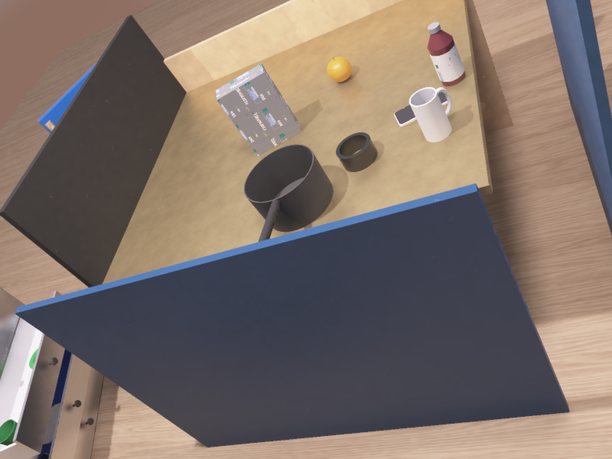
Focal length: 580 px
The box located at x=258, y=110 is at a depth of 5.4 feet.
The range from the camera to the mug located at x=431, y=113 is 4.4 feet.
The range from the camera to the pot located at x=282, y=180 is 5.1 feet.
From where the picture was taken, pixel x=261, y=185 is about 5.0 feet away.
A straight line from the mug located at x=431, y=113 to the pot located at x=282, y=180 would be 1.4 feet long.
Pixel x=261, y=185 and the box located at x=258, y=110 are 0.9 feet apart.
